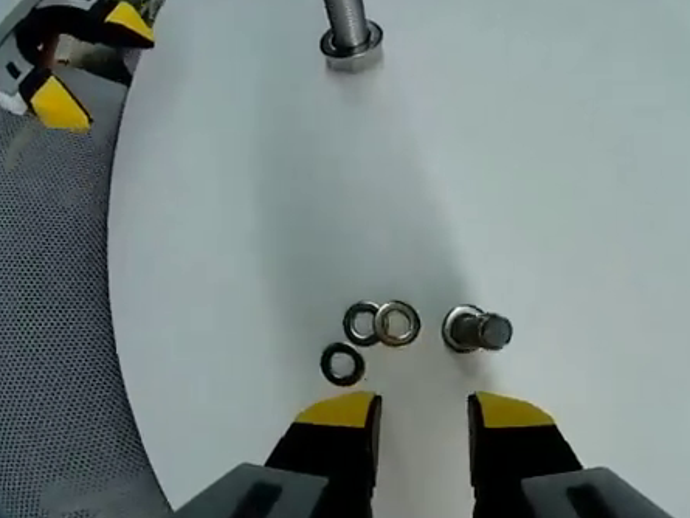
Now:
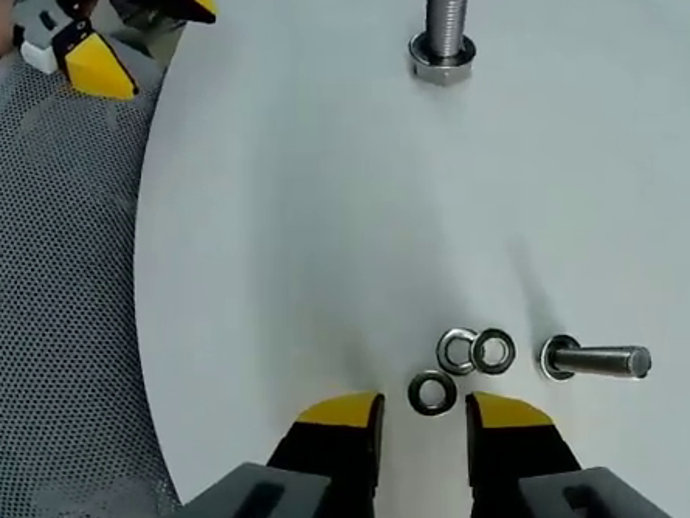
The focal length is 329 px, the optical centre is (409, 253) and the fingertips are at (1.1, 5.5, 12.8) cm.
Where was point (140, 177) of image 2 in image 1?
[109, 197]
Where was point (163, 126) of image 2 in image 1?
[127, 146]
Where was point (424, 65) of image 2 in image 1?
[334, 58]
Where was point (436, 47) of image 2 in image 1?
[342, 38]
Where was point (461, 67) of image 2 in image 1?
[366, 54]
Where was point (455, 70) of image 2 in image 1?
[361, 58]
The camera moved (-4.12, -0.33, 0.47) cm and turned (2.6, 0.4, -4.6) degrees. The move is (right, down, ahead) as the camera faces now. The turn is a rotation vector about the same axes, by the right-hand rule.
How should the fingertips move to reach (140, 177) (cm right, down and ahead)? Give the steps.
Same point in image 1: (109, 197)
Lens distortion: too large to triangulate
Depth ≈ 16.1 cm
Right of the camera ≈ -18.2 cm
Down from the camera ≈ -5.1 cm
From the fingertips = (right, down, depth) − fingertips = (-18.2, -5.1, 16.1) − (1.1, 5.5, 12.8) = (-19.3, -10.6, 3.3) cm
Between the fingers? no
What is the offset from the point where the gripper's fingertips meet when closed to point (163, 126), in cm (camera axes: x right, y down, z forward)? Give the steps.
Same point in image 1: (127, 146)
Lens distortion: too large to triangulate
Depth ≈ 17.0 cm
Right of the camera ≈ -17.4 cm
Down from the camera ≈ -9.0 cm
From the fingertips = (right, down, depth) − fingertips = (-17.4, -9.0, 17.0) − (1.1, 5.5, 12.8) = (-18.5, -14.5, 4.2) cm
Between the fingers? no
